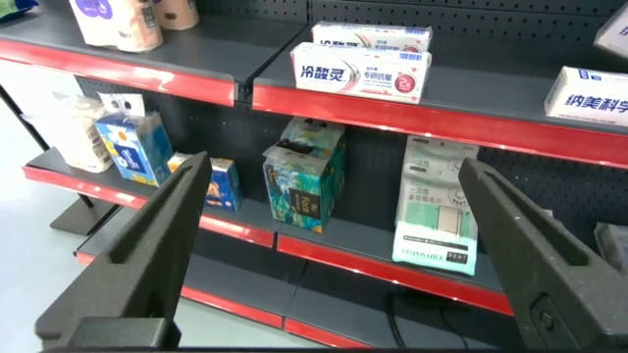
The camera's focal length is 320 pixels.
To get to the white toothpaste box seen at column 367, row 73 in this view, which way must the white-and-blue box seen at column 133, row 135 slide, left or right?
Right.

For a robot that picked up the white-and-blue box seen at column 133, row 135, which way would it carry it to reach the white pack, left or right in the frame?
Right.

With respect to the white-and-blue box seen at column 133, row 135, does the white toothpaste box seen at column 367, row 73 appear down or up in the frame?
Up.

